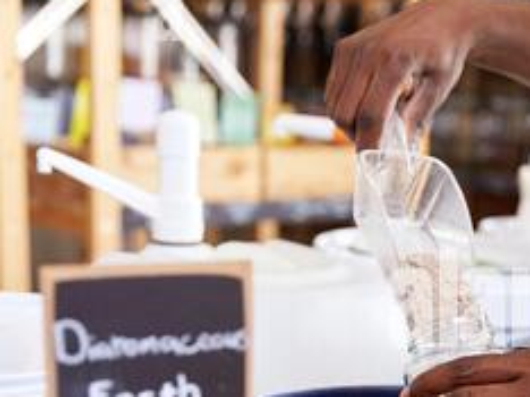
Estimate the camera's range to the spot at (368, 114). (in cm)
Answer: 172
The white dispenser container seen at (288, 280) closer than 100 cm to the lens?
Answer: no
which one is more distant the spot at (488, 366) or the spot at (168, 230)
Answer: spot at (168, 230)
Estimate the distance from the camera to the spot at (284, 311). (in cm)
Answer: 181
